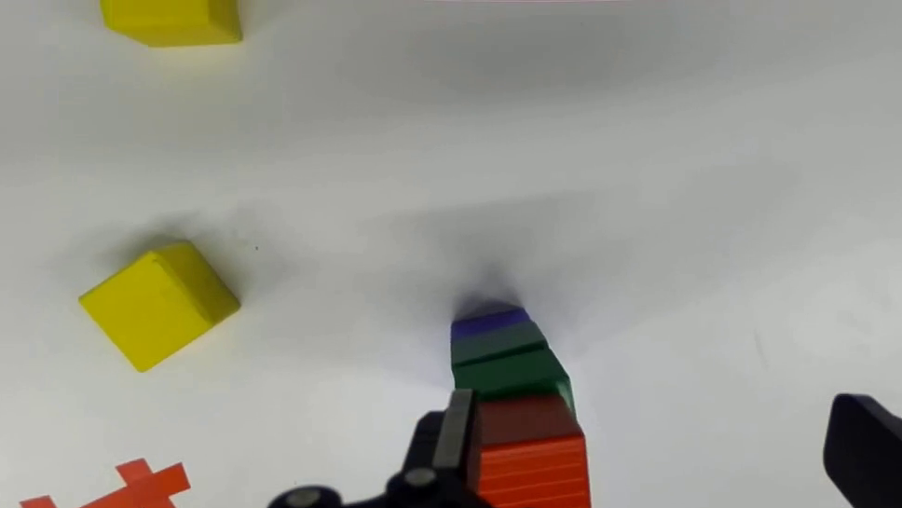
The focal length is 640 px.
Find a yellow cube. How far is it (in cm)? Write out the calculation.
Location: (165, 299)
Opposite edges: (133, 262), (187, 343)
Size in pixels = √((187 - 133)² + (343 - 262)²) = 97 px
Real size ≈ 4.9 cm
Depth = focal length × real size / size in pixels = 640 × 4.9 / 97 = 32.3 cm
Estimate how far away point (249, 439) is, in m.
0.412
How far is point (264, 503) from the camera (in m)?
0.422
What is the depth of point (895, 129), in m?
0.420
